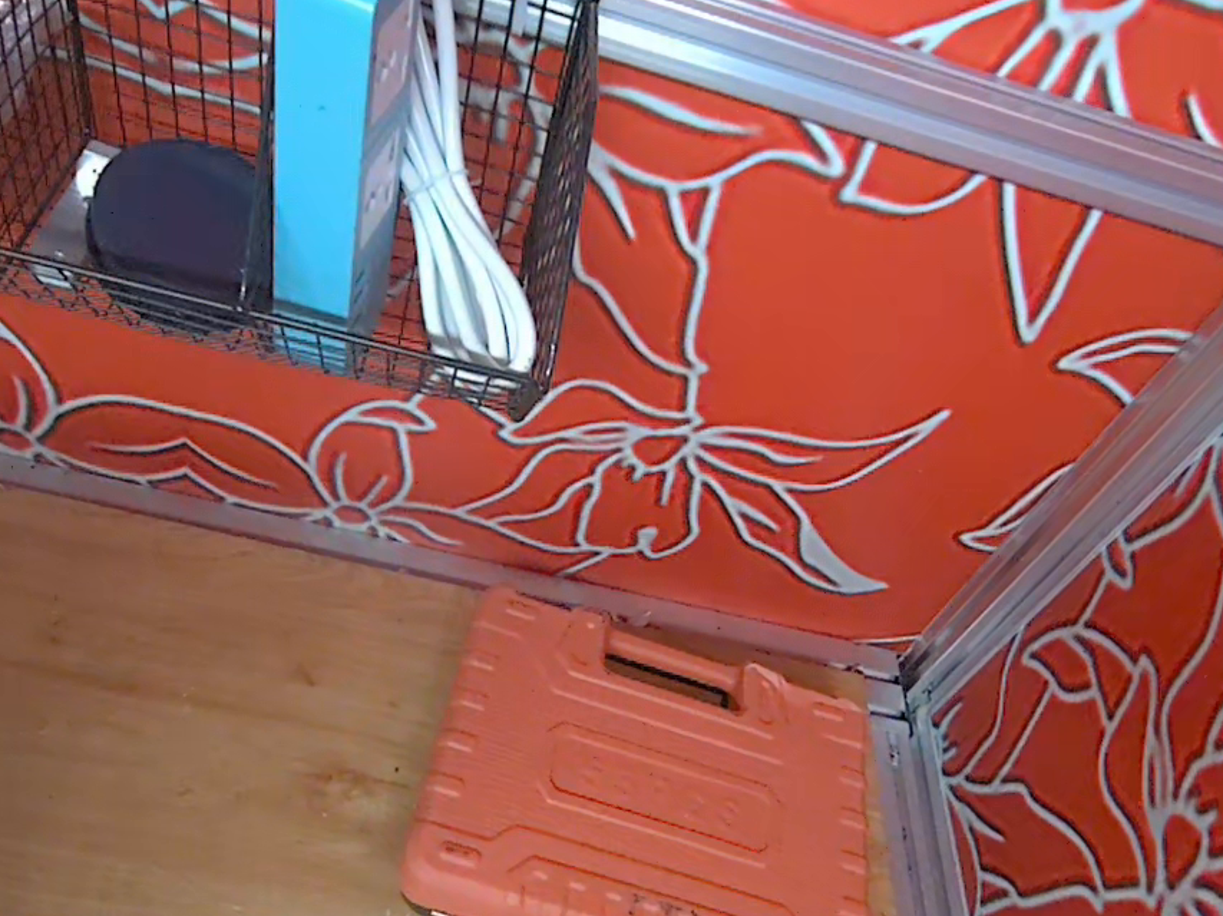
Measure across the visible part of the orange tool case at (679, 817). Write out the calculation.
Real size ≈ 26.7 cm
Edges: (436, 747), (868, 873)
Size in pixels = √((868 - 436)² + (873 - 747)²) = 450 px
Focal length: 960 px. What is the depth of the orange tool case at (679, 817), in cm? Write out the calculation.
Depth = focal length · real size / size in pixels = 960 · 26.7 / 450 = 57.0 cm
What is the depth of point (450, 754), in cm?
55.5
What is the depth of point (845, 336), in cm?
59.4
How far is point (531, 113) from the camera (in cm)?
48.7
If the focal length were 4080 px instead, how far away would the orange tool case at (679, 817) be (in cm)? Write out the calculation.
Depth = focal length · real size / size in pixels = 4080 · 26.7 / 450 = 242.1 cm
